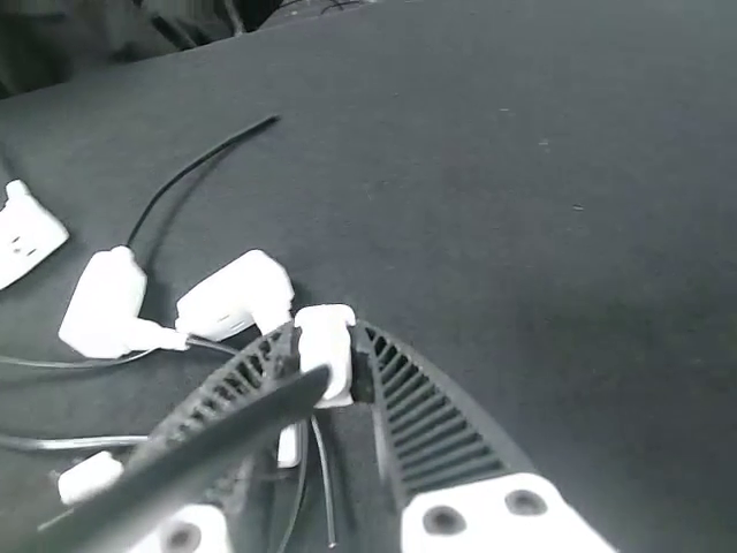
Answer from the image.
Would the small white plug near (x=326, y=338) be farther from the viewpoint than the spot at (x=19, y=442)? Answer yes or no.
no
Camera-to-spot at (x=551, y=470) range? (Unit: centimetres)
20.8 cm
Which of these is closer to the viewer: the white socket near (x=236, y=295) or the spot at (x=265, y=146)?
the white socket near (x=236, y=295)
